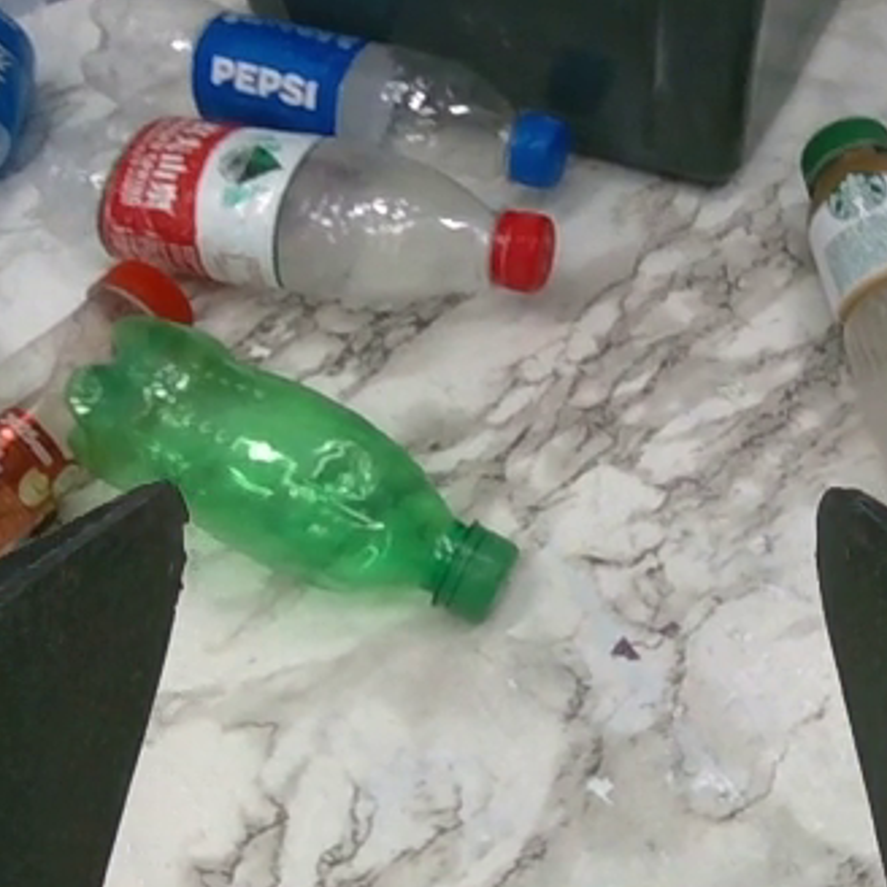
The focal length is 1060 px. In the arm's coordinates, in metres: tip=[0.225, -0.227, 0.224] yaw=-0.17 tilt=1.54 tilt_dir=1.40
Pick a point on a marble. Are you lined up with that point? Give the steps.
Marble: pixel (588, 799)
Where the gripper would land if lowered vertically: (558, 878)
Offset right in the image ~ 0.009 m
Offset up in the image ~ 0.023 m
Image right, in the arm's axes = (cos(yaw), sin(yaw)) = (cos(-0.17), sin(-0.17)) = (0.986, -0.169)
Image up, in the arm's axes = (-sin(yaw), cos(yaw)) = (0.169, 0.986)
Move = offset right * image right + offset up * image up = 0.009 * (0.986, -0.169) + 0.023 * (0.169, 0.986) = (0.013, 0.021) m
Target = tip + move = (0.225, -0.227) + (0.013, 0.021) = (0.238, -0.206) m
Length of the move = sqrt(0.013**2 + 0.021**2) = 0.025 m
Lined up (within 0.02 m)? 0.025 >= 0.02, so no
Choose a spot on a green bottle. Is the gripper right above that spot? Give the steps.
Green bottle: pixel (288, 474)
Where the gripper would land if lowered vertically: (558, 878)
Offset right in the image ~ -0.084 m
Offset up in the image ~ 0.110 m
Image right, in the arm's axes = (cos(yaw), sin(yaw)) = (cos(-0.17), sin(-0.17)) = (0.986, -0.169)
Image up, in the arm's axes = (-sin(yaw), cos(yaw)) = (0.169, 0.986)
Move = offset right * image right + offset up * image up = -0.084 * (0.986, -0.169) + 0.110 * (0.169, 0.986) = (-0.064, 0.123) m
Target = tip + move = (0.225, -0.227) + (-0.064, 0.123) = (0.161, -0.104) m
Length of the move = sqrt((-0.064)**2 + 0.123**2) = 0.139 m
Lined up (within 0.02 m)? 0.139 >= 0.02, so no
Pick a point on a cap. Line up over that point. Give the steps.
Cap: pixel (523, 244)
Where the gripper would land if lowered vertically: (558, 878)
Offset right in the image ~ -0.010 m
Offset up in the image ~ 0.216 m
Image right, in the arm's axes = (cos(yaw), sin(yaw)) = (cos(-0.17), sin(-0.17)) = (0.986, -0.169)
Image up, in the arm's axes = (-sin(yaw), cos(yaw)) = (0.169, 0.986)
Move = offset right * image right + offset up * image up = -0.010 * (0.986, -0.169) + 0.216 * (0.169, 0.986) = (0.027, 0.215) m
Target = tip + move = (0.225, -0.227) + (0.027, 0.215) = (0.252, -0.012) m
Length of the move = sqrt(0.027**2 + 0.215**2) = 0.217 m
Lined up before moving (within 0.02 m)? 0.217 >= 0.02, so no
